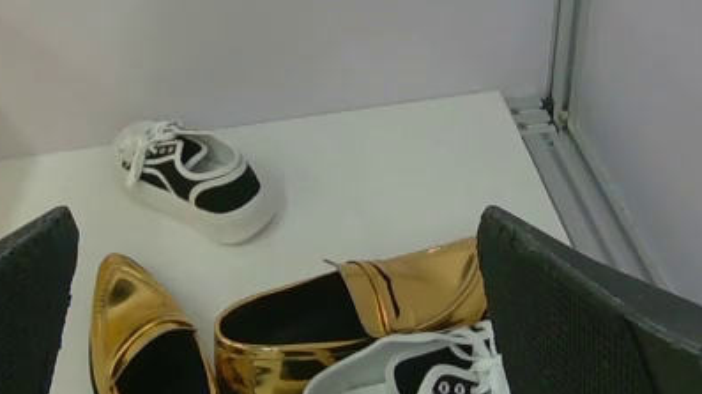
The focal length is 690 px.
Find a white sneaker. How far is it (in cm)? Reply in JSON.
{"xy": [188, 174], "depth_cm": 71.9}
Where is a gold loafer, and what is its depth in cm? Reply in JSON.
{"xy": [278, 336], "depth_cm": 54.5}
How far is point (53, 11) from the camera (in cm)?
78.3
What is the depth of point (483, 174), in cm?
75.3
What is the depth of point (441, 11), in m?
0.80
